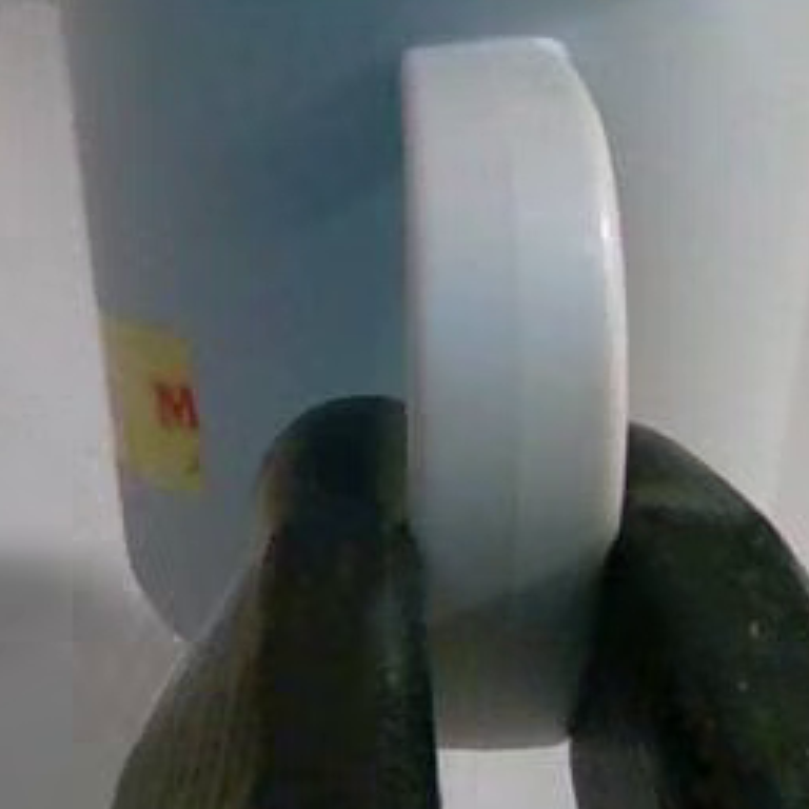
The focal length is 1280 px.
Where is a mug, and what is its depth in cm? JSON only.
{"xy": [456, 118], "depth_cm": 8.5}
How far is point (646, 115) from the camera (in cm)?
10.9
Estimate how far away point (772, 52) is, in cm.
11.5
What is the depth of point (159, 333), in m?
0.131
